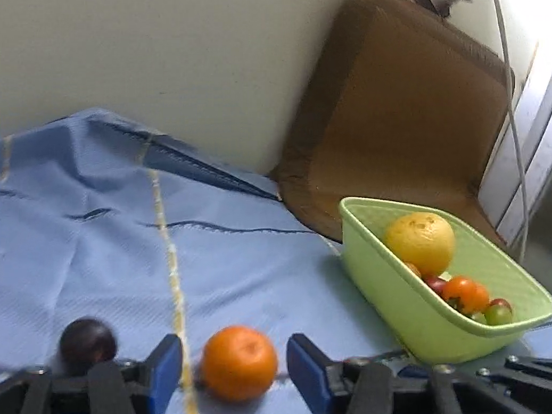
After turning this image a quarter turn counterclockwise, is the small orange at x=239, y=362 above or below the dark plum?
above
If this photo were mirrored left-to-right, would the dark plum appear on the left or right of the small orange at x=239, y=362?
right
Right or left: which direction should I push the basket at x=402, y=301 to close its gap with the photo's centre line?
left
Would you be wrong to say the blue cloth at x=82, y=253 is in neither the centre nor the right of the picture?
no
